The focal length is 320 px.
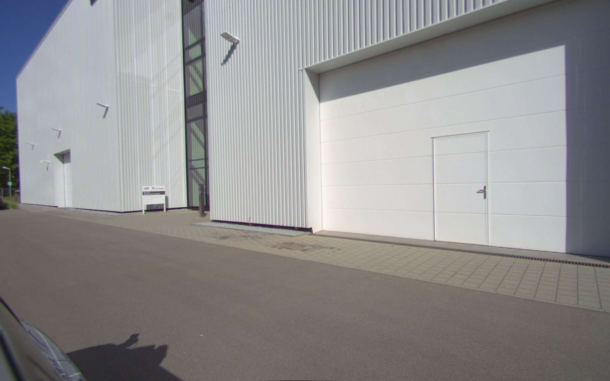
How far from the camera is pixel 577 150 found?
544cm

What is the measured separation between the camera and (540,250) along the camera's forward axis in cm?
579

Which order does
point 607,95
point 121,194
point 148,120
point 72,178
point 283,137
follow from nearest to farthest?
point 607,95
point 283,137
point 121,194
point 148,120
point 72,178

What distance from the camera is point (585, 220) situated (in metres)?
5.39

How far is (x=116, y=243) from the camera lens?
8.56m

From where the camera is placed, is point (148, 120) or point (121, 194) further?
point (148, 120)

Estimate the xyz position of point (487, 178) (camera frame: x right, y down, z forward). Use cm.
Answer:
(374, -21, 633)

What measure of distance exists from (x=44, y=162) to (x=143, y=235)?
82.3ft

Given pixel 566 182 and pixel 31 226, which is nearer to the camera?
pixel 566 182

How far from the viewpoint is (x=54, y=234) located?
11013 mm

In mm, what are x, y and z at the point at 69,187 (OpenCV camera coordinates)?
(-18814, -190, 25863)

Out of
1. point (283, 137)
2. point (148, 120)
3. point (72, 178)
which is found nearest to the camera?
point (283, 137)

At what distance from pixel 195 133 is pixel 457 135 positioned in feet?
57.0

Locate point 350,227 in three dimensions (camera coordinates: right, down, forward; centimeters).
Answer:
(135, 98, 848)

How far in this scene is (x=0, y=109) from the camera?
49720mm

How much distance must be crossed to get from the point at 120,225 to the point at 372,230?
10281mm

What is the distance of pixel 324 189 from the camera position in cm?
903

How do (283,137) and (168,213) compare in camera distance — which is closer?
(283,137)

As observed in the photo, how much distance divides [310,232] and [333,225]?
0.68 m

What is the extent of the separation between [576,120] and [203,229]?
9733mm

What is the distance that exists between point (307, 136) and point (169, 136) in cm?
1356

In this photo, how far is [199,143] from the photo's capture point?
2079cm

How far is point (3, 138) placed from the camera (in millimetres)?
47196
